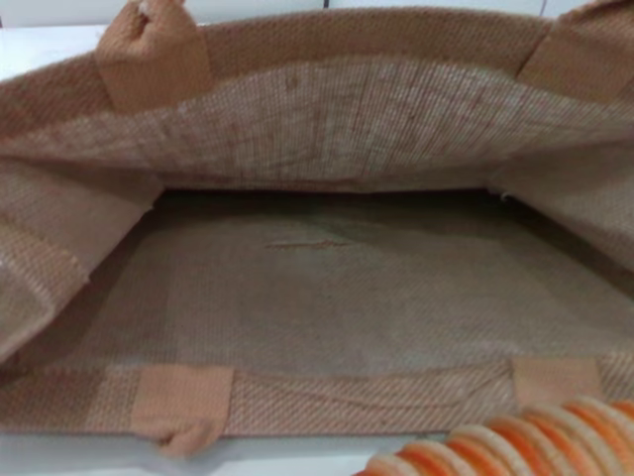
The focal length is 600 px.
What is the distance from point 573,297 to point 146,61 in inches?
8.69

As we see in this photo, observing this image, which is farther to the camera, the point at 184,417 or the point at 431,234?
the point at 431,234

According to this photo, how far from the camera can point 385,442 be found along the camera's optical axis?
235 mm

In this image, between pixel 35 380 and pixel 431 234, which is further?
pixel 431 234

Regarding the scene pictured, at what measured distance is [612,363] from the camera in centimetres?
25.6

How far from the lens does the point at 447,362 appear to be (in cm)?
25.8

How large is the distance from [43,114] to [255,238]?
13.4 centimetres

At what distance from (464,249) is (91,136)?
0.20 m

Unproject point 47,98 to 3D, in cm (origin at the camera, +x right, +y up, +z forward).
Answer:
(-9.8, 5.0, 21.5)

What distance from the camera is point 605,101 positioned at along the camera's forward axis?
224 millimetres

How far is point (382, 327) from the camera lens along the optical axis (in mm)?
277

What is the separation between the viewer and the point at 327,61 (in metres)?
0.23

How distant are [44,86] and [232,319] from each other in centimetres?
12.2

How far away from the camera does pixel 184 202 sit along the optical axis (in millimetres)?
351

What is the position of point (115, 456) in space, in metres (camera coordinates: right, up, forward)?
(-0.076, -0.079, 0.221)

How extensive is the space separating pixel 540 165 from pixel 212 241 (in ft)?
0.58

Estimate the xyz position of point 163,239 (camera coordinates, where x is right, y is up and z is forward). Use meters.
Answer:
(-0.084, 0.000, 0.318)

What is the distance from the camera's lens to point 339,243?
33.4 cm

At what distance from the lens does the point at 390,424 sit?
235 mm

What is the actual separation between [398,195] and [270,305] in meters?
0.14
